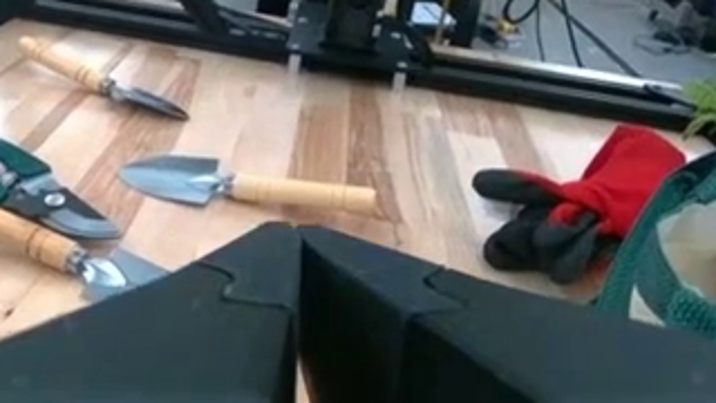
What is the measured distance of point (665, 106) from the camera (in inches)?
31.44

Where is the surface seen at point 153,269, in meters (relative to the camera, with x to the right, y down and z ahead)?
(-0.113, 0.038, 0.394)

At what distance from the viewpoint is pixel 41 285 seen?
362mm

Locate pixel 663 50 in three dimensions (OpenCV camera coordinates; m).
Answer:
(1.824, -0.931, 4.733)

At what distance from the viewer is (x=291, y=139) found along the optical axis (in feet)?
1.922

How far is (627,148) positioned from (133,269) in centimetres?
31.7

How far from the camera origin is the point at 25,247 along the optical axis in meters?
0.372

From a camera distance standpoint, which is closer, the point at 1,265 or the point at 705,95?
the point at 1,265

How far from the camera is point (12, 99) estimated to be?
0.544 meters

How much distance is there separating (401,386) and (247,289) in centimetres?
1.7

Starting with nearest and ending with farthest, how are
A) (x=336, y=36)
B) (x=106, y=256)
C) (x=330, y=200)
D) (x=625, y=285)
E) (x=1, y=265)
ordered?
(x=625, y=285) → (x=1, y=265) → (x=106, y=256) → (x=330, y=200) → (x=336, y=36)

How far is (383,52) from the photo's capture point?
2.455 ft

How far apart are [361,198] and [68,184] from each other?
191mm

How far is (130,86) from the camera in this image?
58.4cm

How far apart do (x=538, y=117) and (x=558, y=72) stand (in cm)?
11.2

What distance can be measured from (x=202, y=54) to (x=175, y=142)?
0.216m

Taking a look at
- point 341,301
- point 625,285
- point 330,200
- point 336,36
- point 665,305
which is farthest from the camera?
point 336,36

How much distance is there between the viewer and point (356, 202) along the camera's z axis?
19.04 inches

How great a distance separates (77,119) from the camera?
537 mm

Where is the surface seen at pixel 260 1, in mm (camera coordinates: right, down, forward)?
(-150, -308, 1094)

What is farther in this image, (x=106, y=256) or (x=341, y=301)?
(x=106, y=256)

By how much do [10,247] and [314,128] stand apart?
0.959ft

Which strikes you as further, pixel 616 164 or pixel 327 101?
pixel 327 101
